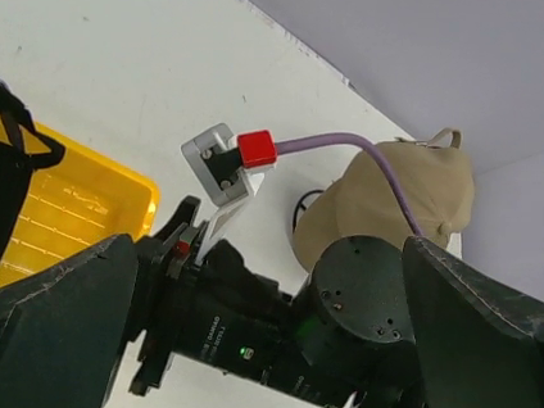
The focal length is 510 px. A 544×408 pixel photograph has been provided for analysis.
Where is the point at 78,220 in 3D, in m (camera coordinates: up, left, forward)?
(-0.017, 0.209, 0.550)

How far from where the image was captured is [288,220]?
752 millimetres

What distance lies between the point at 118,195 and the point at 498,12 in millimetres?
648

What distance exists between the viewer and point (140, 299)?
0.815 ft

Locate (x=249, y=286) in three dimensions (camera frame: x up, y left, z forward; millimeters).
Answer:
(-47, 13, 292)

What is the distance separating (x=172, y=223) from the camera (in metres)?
0.348

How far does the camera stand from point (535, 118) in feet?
3.212

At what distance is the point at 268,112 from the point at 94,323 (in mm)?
695

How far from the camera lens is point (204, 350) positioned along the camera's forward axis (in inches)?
11.19

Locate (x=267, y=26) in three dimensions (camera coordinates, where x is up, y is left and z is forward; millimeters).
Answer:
(303, 7, 851)

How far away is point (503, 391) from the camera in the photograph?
0.079m

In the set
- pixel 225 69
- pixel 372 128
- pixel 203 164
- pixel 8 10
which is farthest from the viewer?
pixel 372 128

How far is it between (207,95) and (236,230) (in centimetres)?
19.8

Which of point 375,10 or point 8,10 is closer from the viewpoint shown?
point 8,10

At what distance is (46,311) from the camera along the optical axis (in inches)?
3.86

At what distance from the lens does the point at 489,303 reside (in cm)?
9.0

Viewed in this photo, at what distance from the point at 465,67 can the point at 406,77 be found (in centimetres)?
10.8

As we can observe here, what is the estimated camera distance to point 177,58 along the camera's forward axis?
2.309ft

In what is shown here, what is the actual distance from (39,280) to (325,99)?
2.718 feet

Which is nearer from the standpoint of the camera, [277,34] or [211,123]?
[211,123]

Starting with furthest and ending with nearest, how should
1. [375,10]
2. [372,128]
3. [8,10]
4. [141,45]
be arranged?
[372,128] > [375,10] > [141,45] > [8,10]

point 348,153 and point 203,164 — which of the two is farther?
point 348,153

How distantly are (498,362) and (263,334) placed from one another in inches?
8.31
